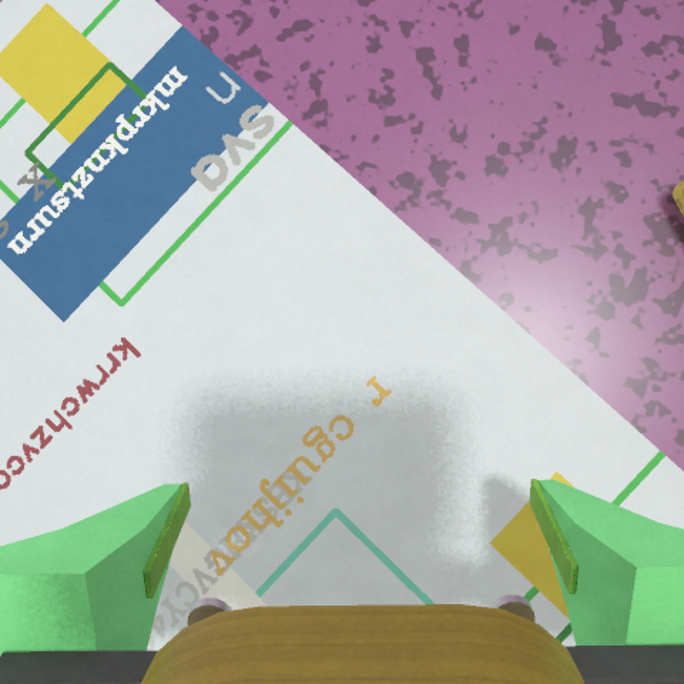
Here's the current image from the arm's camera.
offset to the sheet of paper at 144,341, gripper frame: Left 5.7 cm, up 0.9 cm, forward 6.0 cm.
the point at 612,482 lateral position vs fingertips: Right 6.1 cm.
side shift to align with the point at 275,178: Left 2.2 cm.
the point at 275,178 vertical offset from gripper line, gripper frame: Up 5.0 cm.
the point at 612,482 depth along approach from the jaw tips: 3.4 cm.
